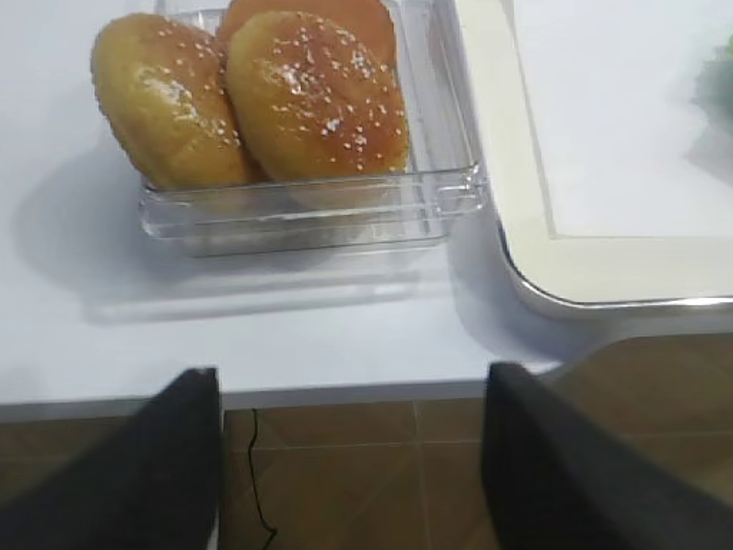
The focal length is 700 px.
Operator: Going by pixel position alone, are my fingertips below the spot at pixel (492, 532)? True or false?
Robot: False.
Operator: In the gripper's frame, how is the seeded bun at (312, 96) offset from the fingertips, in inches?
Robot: You'd move 0.5 inches to the left, 1.4 inches up and 7.1 inches forward.
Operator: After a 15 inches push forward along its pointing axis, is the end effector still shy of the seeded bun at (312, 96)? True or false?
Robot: false
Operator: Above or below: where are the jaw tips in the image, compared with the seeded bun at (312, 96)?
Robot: The jaw tips appear below the seeded bun at (312, 96) in the image.
